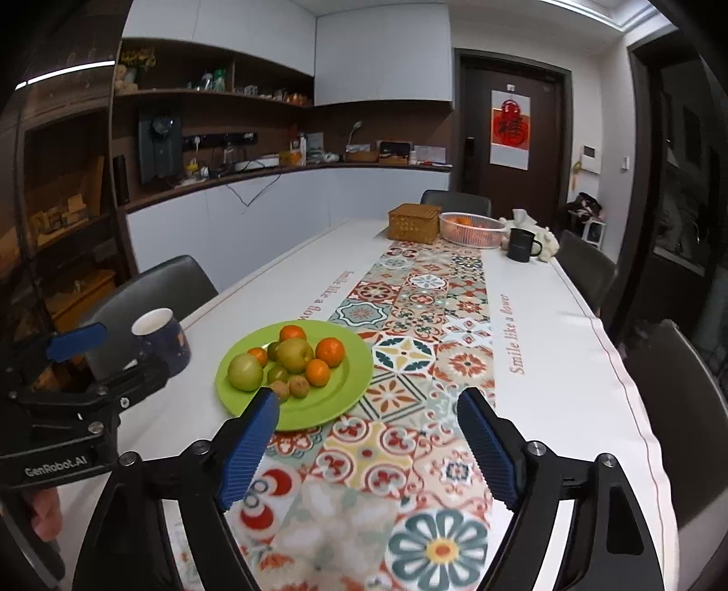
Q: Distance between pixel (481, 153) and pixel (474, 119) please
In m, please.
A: 0.3m.
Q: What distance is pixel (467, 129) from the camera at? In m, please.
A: 1.8m.
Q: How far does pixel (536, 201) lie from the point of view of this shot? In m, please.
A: 1.9m.
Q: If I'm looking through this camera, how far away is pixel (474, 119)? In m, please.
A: 1.8m.
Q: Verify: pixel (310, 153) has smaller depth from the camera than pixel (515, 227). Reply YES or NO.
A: NO.
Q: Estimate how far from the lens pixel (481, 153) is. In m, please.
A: 1.9m.
